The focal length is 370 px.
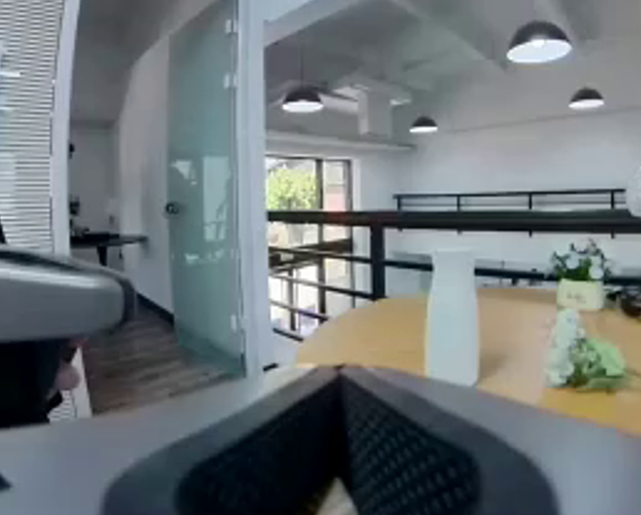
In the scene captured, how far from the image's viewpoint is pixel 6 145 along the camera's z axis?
1.162 meters

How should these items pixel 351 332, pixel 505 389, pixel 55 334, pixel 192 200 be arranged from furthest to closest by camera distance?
pixel 192 200 > pixel 351 332 > pixel 505 389 > pixel 55 334

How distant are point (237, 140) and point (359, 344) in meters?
1.412

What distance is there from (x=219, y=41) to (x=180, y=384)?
199.4 cm

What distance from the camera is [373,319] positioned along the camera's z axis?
0.932 meters

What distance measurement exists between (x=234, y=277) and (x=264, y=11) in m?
1.505

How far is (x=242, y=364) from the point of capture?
6.761 feet

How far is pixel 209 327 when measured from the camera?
227.9cm

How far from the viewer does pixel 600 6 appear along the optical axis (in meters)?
3.342

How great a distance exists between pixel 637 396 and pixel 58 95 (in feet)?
6.269

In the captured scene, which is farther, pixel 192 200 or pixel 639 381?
pixel 192 200

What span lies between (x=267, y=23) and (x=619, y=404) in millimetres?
2261

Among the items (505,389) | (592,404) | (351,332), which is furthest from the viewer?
(351,332)

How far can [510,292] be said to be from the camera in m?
1.056

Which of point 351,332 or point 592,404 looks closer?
point 592,404

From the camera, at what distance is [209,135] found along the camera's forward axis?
6.666ft

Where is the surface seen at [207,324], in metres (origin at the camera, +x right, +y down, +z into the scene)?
(-0.693, 0.423, 2.304)

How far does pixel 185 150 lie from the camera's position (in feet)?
7.532

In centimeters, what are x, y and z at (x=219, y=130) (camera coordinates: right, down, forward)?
(-56.5, -68.5, 195.7)

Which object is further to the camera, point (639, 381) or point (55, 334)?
point (639, 381)

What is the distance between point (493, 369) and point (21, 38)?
187.0cm

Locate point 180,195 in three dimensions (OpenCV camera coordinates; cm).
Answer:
(-93.8, -39.2, 240.2)

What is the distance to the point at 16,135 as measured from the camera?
117.7cm
